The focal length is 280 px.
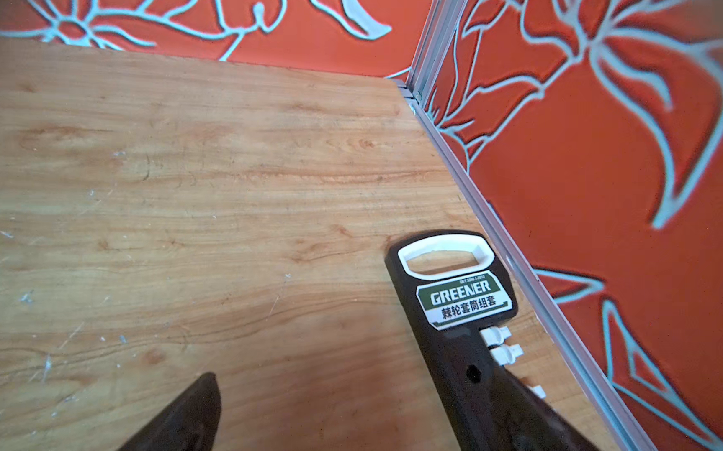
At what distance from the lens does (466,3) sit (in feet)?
1.173

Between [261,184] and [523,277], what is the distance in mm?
270

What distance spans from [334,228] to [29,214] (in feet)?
0.679

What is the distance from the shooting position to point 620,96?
22.2 cm

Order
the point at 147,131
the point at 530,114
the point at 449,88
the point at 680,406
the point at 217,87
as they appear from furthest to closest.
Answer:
the point at 449,88 > the point at 217,87 > the point at 530,114 > the point at 147,131 > the point at 680,406

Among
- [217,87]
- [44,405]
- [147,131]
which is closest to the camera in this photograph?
[44,405]

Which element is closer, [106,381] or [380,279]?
[106,381]

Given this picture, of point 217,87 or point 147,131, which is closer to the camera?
point 147,131

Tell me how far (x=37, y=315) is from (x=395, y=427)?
207mm

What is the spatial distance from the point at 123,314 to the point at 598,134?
36.3 centimetres

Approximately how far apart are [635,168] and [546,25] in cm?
14.7

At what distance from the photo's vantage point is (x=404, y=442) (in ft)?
0.506

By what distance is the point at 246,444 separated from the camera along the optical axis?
0.456 feet

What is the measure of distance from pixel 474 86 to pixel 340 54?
231 mm

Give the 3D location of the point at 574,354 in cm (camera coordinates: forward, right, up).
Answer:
(24.5, 18.3, -10.4)

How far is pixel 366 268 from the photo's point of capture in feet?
0.716

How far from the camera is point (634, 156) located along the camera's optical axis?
21.7 centimetres

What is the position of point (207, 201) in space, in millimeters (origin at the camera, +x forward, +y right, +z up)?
(226, -125, 18)

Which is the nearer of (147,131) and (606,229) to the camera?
(606,229)

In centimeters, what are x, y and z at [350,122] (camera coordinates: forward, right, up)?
(35.2, -1.4, 11.9)

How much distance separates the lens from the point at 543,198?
286 millimetres

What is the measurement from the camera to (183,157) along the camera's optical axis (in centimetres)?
25.0

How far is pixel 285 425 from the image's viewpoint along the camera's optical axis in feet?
0.483
